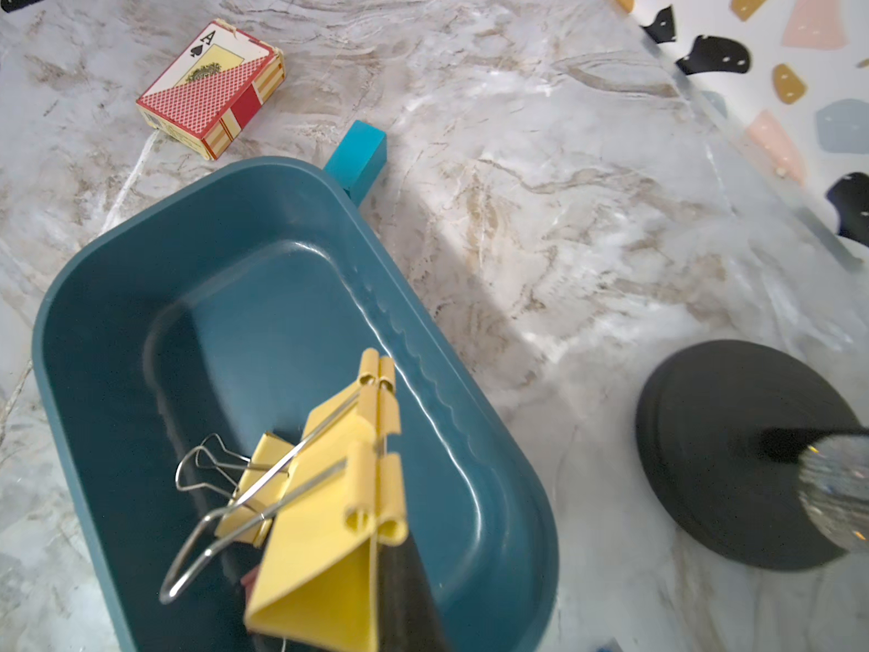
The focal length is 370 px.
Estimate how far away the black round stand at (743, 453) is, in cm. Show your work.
True size ≈ 10.8 cm
Edges: (730, 558), (757, 344)
Size in pixels = √((757 − 730)² + (558 − 344)²) = 216 px
Distance from the camera = focal length × true size ÷ size in pixels = 370 × 10.8 ÷ 216 = 18.5 cm
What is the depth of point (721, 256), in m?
0.24
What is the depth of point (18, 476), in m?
0.22
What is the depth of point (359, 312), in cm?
23.7
